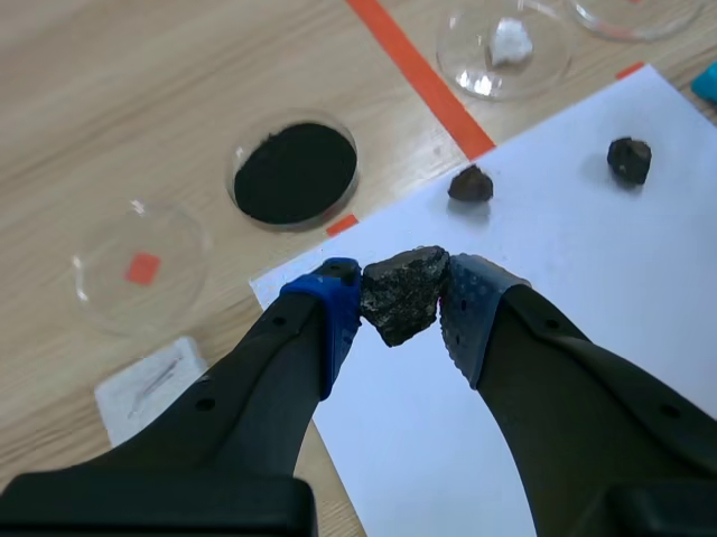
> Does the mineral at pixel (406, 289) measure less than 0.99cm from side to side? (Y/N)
N
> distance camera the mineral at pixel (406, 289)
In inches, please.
5.1in
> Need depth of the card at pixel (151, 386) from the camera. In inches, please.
9.6in
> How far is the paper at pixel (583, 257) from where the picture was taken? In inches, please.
9.9in
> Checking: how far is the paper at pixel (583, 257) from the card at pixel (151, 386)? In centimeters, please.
25.5cm
